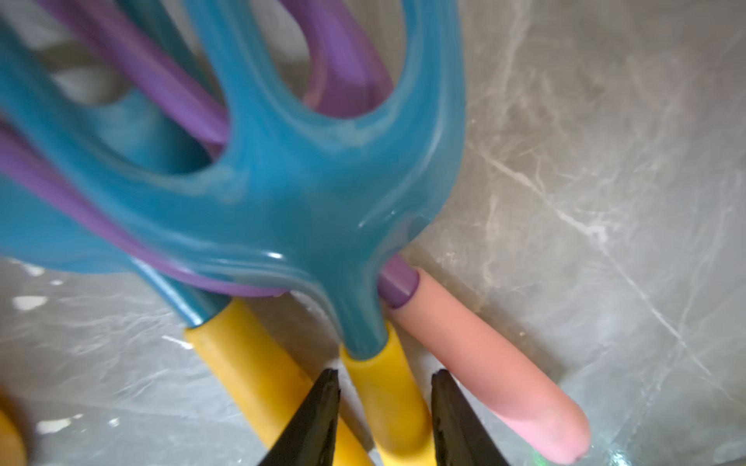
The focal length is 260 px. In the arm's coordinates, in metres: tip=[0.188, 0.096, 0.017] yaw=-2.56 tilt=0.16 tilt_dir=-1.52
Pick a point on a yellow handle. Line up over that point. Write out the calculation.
Yellow handle: pixel (394, 405)
Going straight down, the gripper lands at: (380, 383)
Offset right in the image: about 0.003 m
Offset up in the image: about 0.008 m (measured parallel to the ground, though from here the point appears below the landing spot)
Image right, in the arm's axes = (cos(yaw), sin(yaw)) = (cos(-2.56), sin(-2.56)) = (-0.836, -0.549)
Image up, in the arm's axes = (-sin(yaw), cos(yaw)) = (0.549, -0.836)
Move = offset right * image right + offset up * image up = 0.003 * (-0.836, -0.549) + 0.008 * (0.549, -0.836) = (0.002, -0.008) m
New position = tip + move = (0.188, 0.096) + (0.002, -0.008) = (0.190, 0.088) m
Distance to move = sqrt(0.002^2 + (-0.008)^2) = 0.008 m
Lined up already (within 0.02 m)? 0.008 < 0.02, so yes
